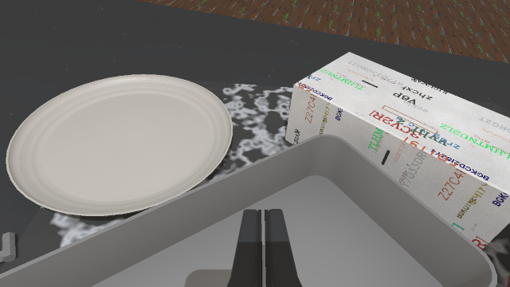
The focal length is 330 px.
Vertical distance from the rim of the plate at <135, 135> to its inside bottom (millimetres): 8 millimetres
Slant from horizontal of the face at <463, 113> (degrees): 0 degrees
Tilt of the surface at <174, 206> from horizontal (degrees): 89 degrees
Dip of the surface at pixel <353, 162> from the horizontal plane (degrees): 90 degrees
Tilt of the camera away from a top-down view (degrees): 48 degrees
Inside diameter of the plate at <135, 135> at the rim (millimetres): 136 millimetres
